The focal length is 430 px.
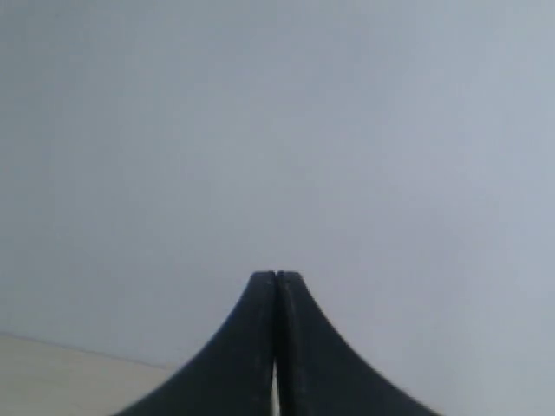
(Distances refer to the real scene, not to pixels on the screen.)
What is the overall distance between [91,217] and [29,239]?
3.60 inches

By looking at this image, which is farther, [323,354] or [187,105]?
[187,105]

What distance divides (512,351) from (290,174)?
0.481 metres

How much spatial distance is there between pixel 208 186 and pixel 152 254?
0.135m

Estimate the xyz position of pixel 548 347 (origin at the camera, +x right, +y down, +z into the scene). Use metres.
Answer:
(0.461, 0.268, 0.728)

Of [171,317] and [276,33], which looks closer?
[276,33]

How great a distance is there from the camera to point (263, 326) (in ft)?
0.284

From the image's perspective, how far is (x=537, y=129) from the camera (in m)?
0.676

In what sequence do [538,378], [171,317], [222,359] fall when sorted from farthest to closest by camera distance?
[538,378]
[171,317]
[222,359]

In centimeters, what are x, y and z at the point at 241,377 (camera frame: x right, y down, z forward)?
(-0.5, 3.0, 6.8)

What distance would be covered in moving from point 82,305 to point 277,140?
38.4cm

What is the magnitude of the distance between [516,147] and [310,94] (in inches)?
13.14

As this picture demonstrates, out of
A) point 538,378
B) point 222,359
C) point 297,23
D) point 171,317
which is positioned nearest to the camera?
point 222,359

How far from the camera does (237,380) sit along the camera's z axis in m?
0.067

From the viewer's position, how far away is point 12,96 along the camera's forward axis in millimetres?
600

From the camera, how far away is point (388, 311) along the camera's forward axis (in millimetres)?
691

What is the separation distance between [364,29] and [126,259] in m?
0.493

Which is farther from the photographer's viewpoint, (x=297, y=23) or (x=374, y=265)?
(x=374, y=265)

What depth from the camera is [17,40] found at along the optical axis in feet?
1.930

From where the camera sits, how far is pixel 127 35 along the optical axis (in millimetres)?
603

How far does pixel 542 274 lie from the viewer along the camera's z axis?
2.326 ft

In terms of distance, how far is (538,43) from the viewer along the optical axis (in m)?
0.651

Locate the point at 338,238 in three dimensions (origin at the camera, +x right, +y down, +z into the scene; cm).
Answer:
(9.9, 7.9, 67.1)
